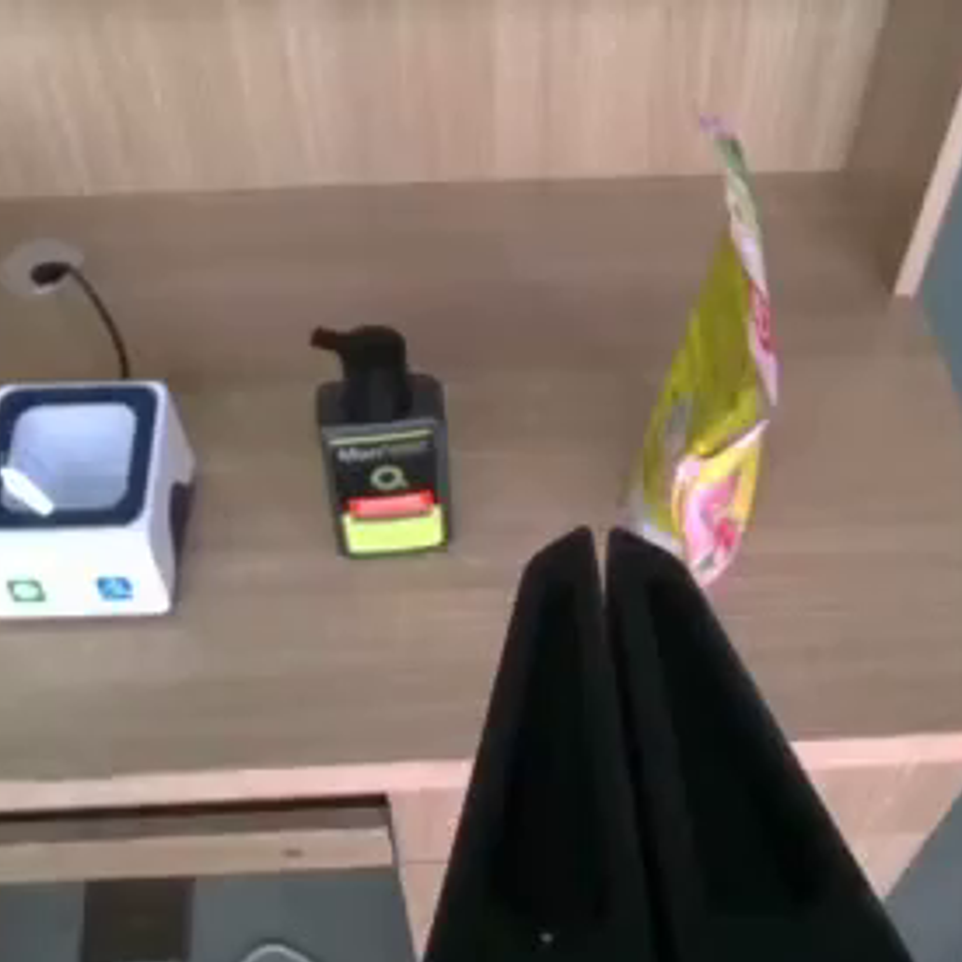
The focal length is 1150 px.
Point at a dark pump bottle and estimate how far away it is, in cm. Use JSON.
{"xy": [379, 463], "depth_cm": 57.0}
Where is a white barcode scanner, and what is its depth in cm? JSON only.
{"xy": [75, 501], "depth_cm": 58.2}
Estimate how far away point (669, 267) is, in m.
0.772
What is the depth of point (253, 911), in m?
1.163
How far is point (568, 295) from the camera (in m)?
0.753
